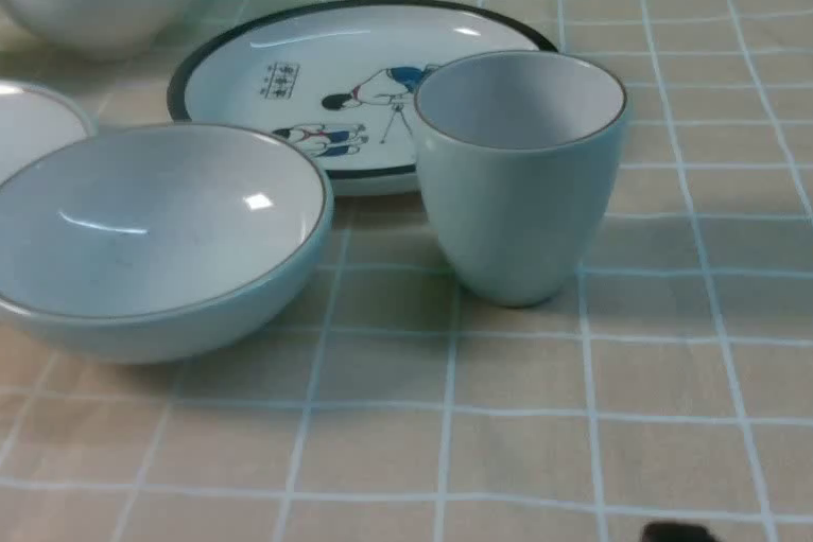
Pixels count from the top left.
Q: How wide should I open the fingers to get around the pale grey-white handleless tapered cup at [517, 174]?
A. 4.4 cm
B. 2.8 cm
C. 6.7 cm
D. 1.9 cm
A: C
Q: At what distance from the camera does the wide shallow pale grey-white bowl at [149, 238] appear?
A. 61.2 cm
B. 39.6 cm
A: B
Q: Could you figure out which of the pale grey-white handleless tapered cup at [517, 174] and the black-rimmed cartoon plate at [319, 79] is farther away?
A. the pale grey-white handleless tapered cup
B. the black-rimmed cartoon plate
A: B
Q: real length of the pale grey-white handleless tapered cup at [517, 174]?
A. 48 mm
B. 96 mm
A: B
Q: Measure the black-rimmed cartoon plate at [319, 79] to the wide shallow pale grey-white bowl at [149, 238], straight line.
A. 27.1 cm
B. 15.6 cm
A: B
